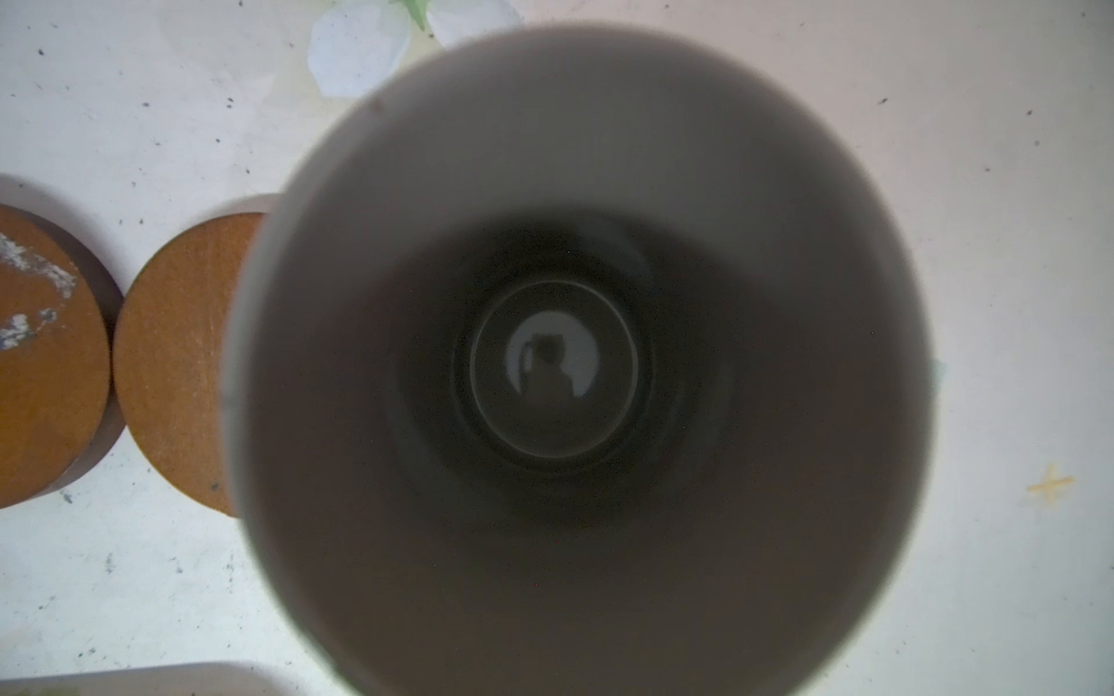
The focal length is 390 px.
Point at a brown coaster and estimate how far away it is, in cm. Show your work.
Position in the image: (180, 296)
Opposite edges: (168, 480), (193, 227)
Apparent span = sqrt((193 - 168)^2 + (480 - 227)^2) = 254 px
Actual span ≈ 9.0 cm
Depth = focal length * actual span / apparent span = 390 * 9.0 / 254 = 13.8 cm
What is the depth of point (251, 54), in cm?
15.2
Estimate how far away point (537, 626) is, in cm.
7.2
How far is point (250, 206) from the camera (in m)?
0.155
